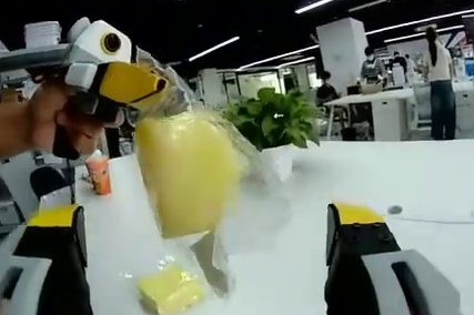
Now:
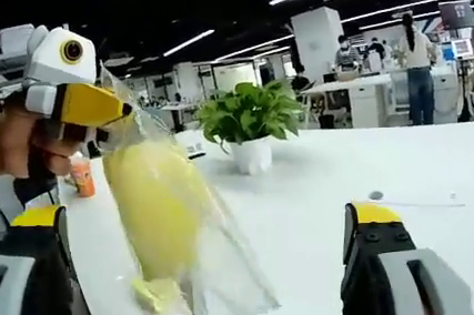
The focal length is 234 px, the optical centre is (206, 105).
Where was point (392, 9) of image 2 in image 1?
[416, 22]
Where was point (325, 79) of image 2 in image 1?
[349, 91]
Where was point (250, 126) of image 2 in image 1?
[271, 133]
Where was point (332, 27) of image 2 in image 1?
[356, 38]
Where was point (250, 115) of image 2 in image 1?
[271, 122]
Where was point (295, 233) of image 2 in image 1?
[310, 244]
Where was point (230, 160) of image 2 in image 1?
[250, 167]
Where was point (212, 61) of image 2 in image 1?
[237, 69]
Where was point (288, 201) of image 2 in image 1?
[305, 211]
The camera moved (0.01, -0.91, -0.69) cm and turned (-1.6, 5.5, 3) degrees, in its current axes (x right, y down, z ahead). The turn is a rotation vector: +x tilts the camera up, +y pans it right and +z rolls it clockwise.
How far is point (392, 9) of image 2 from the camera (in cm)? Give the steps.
Same point in image 1: (416, 22)
Lens distortion: too large to triangulate
Estimated depth ≈ 443.8 cm
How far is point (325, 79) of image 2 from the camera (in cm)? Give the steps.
Same point in image 1: (349, 91)
Lens distortion: too large to triangulate
Estimated depth ≈ 455.8 cm
